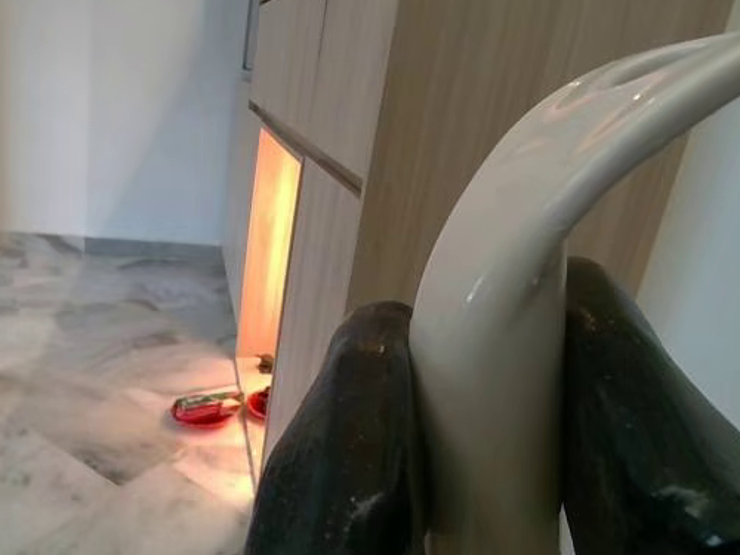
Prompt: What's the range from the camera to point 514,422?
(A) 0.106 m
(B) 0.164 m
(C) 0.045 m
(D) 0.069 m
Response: D

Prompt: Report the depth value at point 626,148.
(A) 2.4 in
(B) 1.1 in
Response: A

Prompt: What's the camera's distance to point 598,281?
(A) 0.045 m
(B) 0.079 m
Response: B

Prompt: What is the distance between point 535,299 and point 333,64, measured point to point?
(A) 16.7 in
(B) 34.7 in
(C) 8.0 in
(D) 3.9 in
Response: B

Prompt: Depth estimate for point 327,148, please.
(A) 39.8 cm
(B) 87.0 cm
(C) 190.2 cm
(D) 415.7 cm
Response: B

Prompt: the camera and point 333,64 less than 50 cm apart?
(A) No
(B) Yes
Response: A

